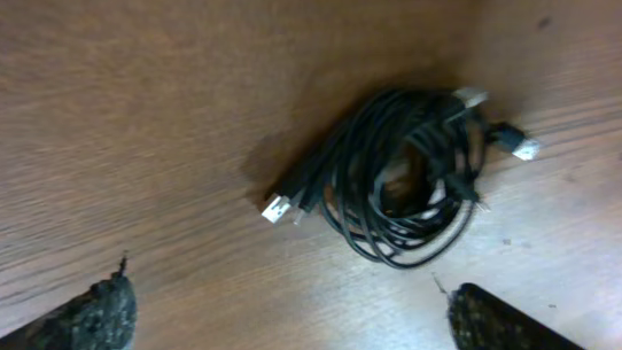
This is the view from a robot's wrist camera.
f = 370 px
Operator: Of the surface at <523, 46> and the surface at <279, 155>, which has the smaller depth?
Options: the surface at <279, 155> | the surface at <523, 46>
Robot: the surface at <279, 155>
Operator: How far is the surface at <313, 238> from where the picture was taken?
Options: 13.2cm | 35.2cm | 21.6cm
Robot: 21.6cm
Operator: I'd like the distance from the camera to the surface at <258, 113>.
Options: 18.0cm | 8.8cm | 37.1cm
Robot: 18.0cm
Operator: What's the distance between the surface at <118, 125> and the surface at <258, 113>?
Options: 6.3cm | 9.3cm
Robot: 6.3cm
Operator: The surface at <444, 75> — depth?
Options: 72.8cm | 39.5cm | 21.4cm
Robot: 21.4cm
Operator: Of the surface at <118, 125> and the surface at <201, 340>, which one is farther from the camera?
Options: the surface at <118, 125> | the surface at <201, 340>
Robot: the surface at <201, 340>
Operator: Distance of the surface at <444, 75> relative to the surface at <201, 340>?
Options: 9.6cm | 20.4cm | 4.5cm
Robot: 20.4cm
